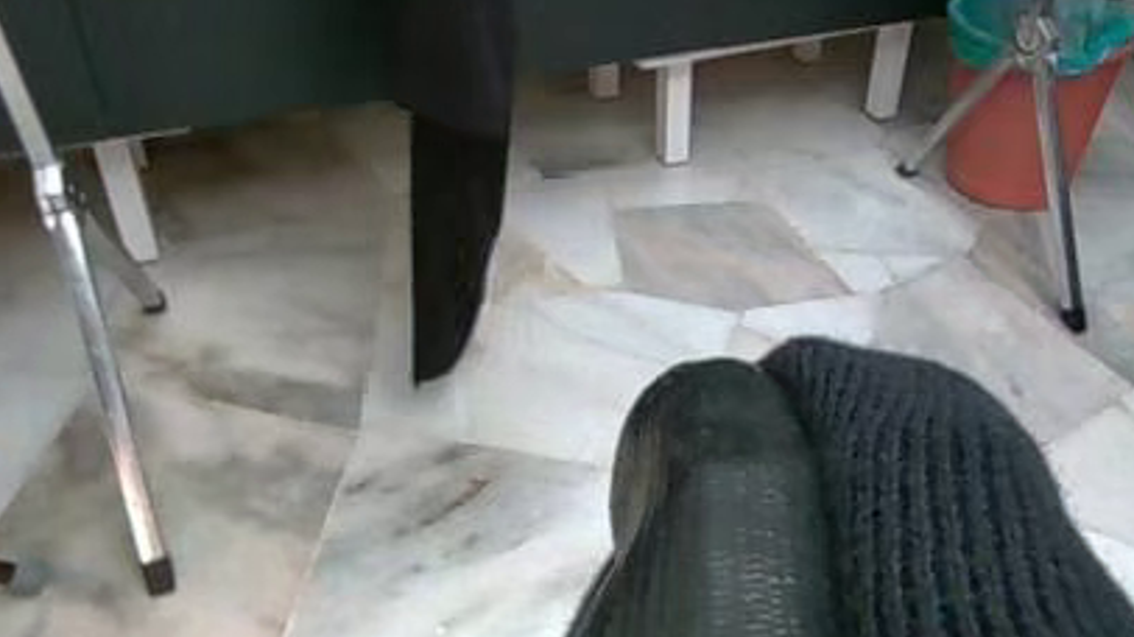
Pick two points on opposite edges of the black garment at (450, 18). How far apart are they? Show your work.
True size ≈ 9.9 cm
Edge pixels: (400, 18), (509, 18)
Size in pixels = 509 - 400 = 109 px
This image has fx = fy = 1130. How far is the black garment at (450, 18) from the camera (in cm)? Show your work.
Depth = focal length × true size / size in pixels = 1130 × 9.9 / 109 = 102.6 cm
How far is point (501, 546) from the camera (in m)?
1.048
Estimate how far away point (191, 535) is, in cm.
103.3
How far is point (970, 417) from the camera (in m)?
0.072
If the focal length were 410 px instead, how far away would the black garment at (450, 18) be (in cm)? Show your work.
Depth = focal length × true size / size in pixels = 410 × 9.9 / 109 = 37.2 cm
